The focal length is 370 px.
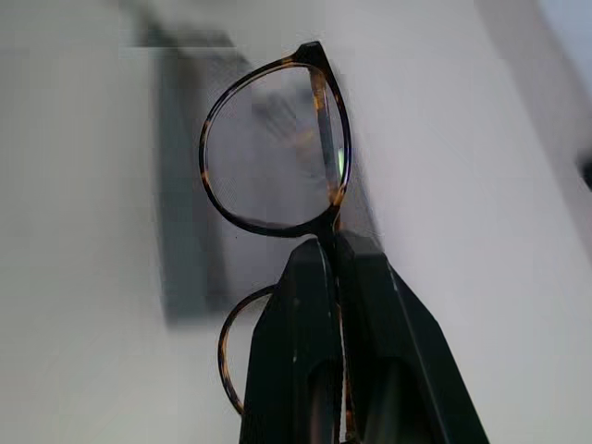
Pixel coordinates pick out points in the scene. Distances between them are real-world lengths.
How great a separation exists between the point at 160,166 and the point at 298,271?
5.97 inches

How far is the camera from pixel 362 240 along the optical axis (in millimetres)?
88

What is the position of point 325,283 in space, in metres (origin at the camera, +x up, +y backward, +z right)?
(-0.012, -0.072, 0.007)

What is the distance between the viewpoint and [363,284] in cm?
7.0

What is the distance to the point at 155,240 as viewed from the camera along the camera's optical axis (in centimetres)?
18.6

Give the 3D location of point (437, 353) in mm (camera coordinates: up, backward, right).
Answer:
(-22, -62, 25)

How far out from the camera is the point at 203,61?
24.3cm

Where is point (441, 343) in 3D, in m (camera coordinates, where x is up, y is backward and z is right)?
(-0.021, -0.064, 0.026)

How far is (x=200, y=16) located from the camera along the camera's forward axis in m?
0.260

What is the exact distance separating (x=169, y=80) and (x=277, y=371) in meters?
0.215

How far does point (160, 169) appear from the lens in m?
0.200

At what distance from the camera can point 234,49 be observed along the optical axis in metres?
0.258

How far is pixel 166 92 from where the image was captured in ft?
0.730

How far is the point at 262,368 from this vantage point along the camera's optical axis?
0.061m
